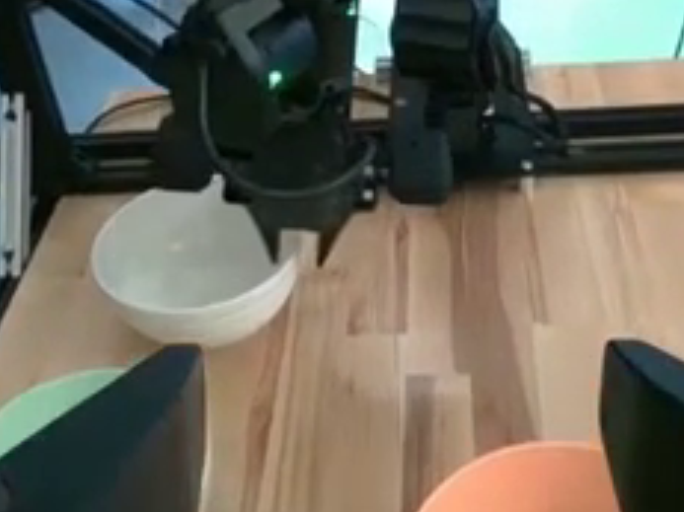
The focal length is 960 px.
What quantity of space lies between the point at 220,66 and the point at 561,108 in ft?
1.616

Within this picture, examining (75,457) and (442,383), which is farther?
(442,383)

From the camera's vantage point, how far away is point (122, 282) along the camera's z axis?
0.692 m

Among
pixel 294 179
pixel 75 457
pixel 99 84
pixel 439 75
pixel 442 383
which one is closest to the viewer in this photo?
pixel 75 457

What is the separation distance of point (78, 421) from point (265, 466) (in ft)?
1.812

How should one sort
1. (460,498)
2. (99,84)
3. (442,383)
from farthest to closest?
(99,84) > (442,383) > (460,498)

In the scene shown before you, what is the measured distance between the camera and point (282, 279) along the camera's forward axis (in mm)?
670

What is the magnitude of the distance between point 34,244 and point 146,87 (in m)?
0.246

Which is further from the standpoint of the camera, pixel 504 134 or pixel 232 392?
pixel 504 134

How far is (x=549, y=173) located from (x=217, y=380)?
1.128ft

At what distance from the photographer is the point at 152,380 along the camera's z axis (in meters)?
0.096

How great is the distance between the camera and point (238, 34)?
0.471 m

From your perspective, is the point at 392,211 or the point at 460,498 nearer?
the point at 460,498

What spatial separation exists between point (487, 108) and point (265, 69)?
37.1cm

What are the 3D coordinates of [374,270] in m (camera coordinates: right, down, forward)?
(0.025, 0.011, 0.758)

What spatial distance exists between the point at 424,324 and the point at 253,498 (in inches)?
7.33

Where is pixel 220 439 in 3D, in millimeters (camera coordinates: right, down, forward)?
(-81, 121, 643)

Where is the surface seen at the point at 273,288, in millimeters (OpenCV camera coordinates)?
(-48, 22, 668)

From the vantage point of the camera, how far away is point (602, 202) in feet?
2.612

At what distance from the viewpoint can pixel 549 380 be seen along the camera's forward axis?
25.81 inches

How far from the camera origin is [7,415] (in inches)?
22.82

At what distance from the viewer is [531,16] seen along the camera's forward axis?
295.9cm

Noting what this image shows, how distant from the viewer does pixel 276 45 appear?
47.6 centimetres
